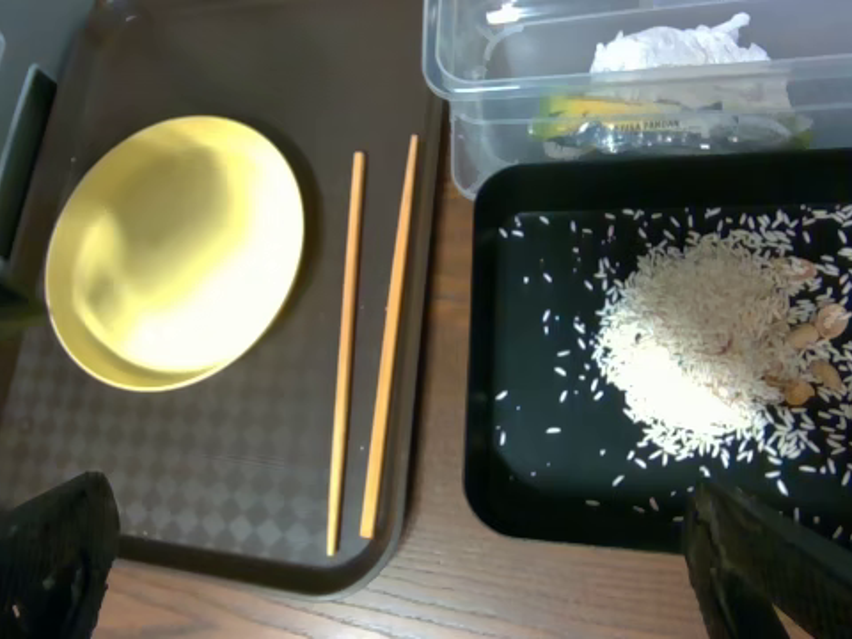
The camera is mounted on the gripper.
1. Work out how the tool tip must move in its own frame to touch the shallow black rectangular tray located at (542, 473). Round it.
right by 8 cm, down by 13 cm and forward by 17 cm
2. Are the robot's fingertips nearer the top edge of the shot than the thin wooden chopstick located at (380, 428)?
no
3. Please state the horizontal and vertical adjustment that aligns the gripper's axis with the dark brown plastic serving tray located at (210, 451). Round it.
left by 11 cm and down by 15 cm
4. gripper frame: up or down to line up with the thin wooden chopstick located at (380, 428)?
down
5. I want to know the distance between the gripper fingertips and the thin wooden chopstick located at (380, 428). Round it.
roughly 22 cm
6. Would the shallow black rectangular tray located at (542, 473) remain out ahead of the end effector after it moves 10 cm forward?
yes
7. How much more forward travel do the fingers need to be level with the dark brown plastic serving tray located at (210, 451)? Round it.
roughly 21 cm
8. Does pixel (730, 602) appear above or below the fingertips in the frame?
below
